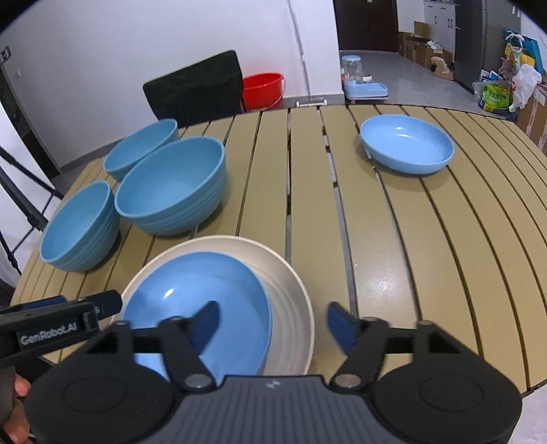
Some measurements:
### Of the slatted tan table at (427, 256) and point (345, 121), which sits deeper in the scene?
Point (345, 121)

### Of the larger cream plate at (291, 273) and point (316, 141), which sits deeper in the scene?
Point (316, 141)

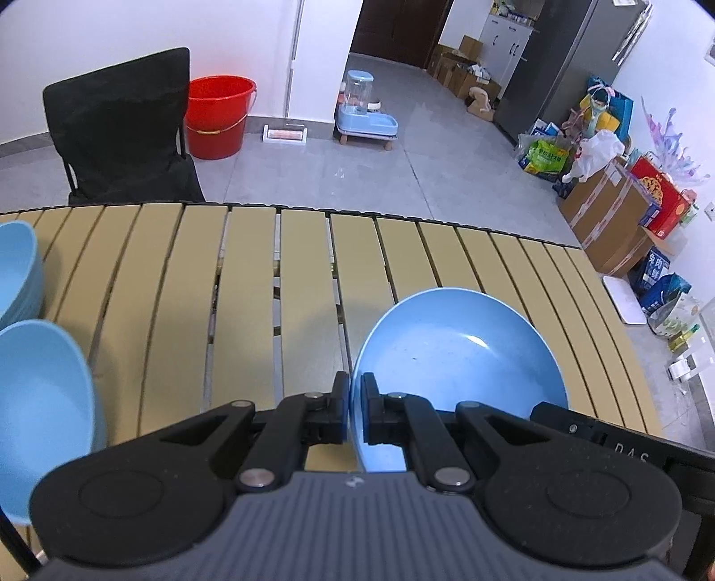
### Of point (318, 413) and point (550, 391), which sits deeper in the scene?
Point (550, 391)

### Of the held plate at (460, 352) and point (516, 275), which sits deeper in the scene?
Point (516, 275)

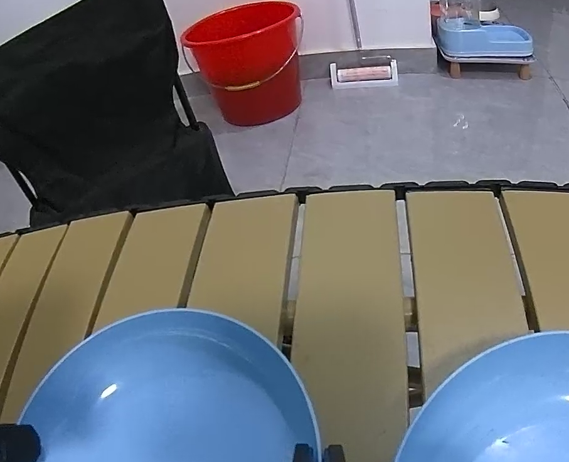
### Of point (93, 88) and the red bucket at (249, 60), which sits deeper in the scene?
The red bucket at (249, 60)

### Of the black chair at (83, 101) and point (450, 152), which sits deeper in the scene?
Point (450, 152)

